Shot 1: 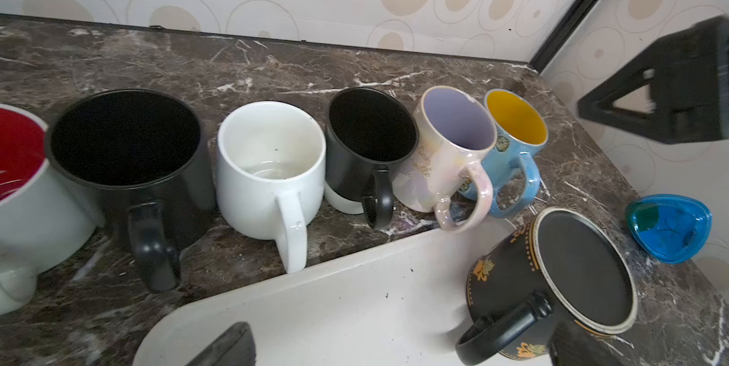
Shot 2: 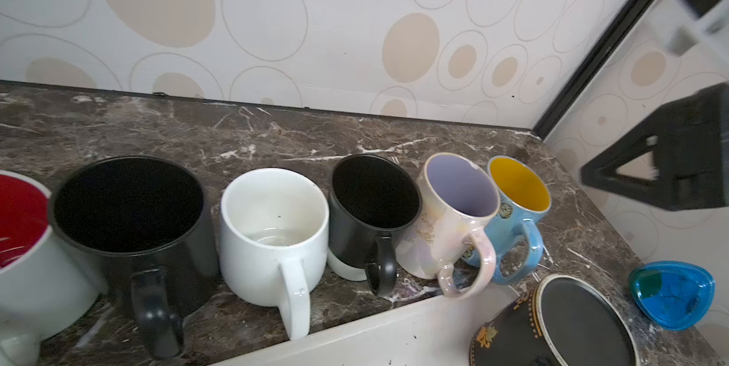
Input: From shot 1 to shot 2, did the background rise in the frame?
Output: No.
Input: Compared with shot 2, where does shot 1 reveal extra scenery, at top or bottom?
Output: Bottom.
